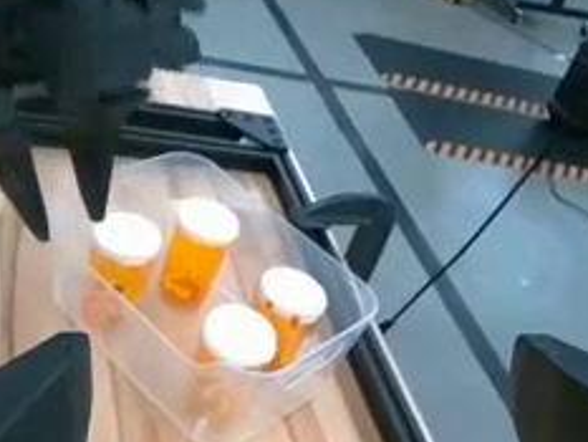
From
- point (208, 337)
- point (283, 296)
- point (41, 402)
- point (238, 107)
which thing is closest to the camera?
point (41, 402)

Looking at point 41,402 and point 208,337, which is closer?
point 41,402

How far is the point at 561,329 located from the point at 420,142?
36.99 inches

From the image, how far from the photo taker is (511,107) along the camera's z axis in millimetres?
3530

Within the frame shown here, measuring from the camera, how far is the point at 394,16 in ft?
13.254

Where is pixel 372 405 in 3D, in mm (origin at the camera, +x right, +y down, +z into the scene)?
(53, 128, 575)

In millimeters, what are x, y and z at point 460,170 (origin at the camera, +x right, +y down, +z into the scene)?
(574, -176, 2909)

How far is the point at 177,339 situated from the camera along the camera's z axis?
0.561 metres

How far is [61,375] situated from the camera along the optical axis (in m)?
0.090

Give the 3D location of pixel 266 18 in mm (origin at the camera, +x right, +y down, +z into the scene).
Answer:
(-124, -859, 3494)

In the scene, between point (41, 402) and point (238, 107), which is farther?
point (238, 107)

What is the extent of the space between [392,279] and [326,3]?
6.724 ft

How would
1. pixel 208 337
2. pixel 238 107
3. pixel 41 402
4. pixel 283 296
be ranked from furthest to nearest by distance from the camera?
pixel 238 107 → pixel 283 296 → pixel 208 337 → pixel 41 402

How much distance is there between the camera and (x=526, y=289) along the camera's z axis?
7.905ft

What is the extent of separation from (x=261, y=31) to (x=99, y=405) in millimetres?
3005

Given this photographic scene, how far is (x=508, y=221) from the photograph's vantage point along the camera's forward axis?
8.882 feet

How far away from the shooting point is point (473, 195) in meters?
2.782

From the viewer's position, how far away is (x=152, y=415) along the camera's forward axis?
50.9 cm

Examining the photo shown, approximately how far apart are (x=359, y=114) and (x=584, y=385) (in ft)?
9.750

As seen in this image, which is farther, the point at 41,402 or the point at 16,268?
the point at 16,268

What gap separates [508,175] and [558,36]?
196.2 centimetres

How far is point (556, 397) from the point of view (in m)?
0.097

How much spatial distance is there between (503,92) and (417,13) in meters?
0.783
